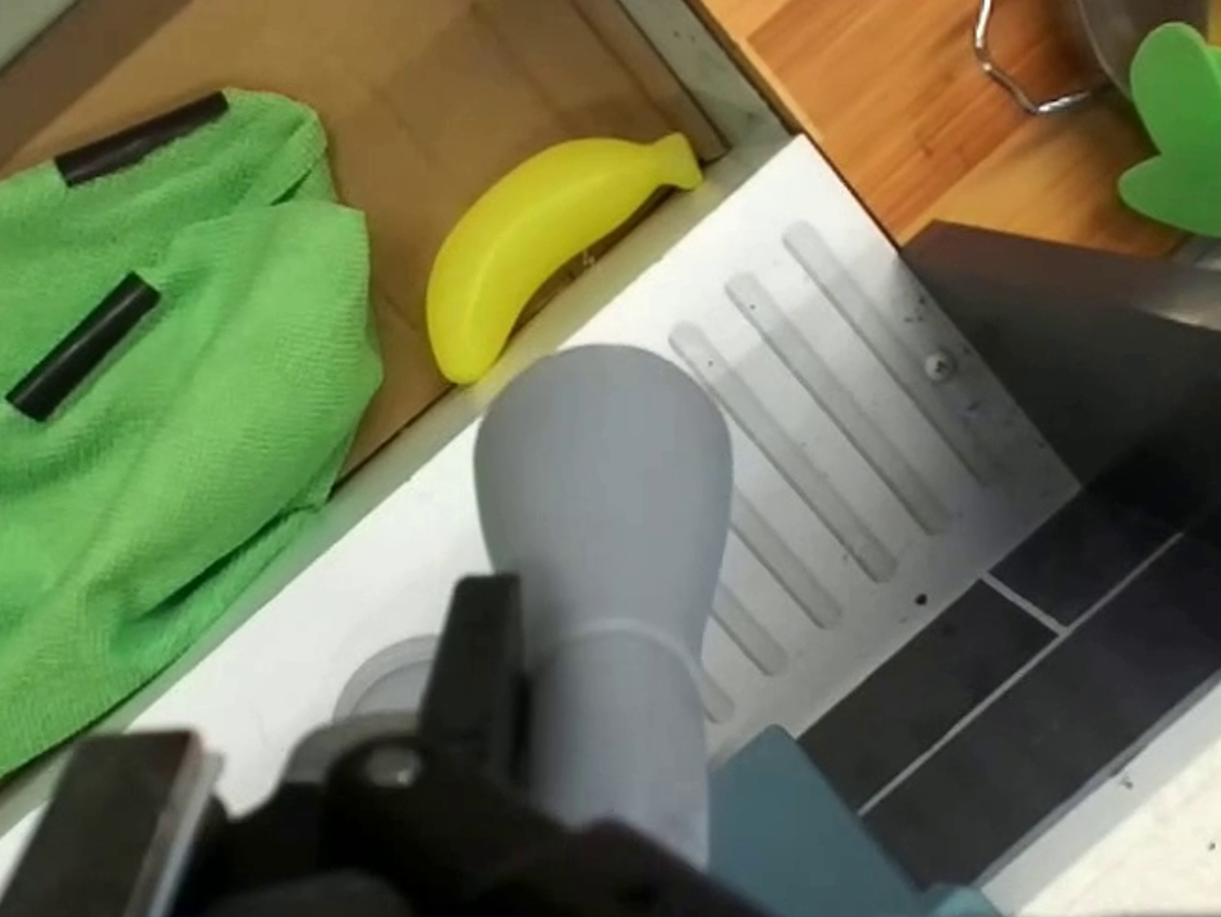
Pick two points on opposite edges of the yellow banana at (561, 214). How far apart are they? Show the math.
True size ≈ 8.6 cm
Endpoints: (426, 336), (645, 141)
Size in the image = √((645 − 426)² + (336 − 141)²) = 293 px
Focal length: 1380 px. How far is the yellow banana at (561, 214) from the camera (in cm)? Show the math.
Depth = focal length × true size ÷ size in the image = 1380 × 8.6 ÷ 293 = 40.5 cm
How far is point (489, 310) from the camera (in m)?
0.409
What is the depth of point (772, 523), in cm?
35.0
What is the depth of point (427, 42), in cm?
40.4
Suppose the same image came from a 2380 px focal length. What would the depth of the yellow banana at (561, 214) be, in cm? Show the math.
Depth = focal length × true size ÷ size in the image = 2380 × 8.6 ÷ 293 = 69.9 cm
